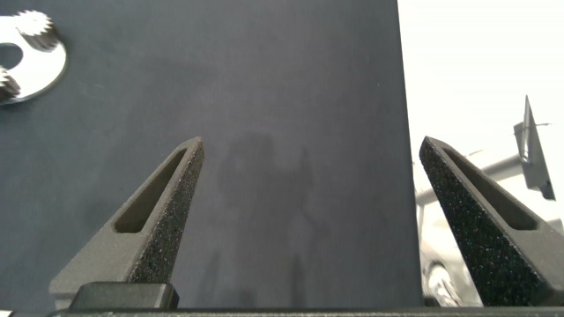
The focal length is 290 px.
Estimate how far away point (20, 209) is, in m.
0.325
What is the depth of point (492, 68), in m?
0.642
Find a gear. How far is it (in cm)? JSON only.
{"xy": [36, 26], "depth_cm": 36.8}
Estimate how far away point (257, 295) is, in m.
0.345
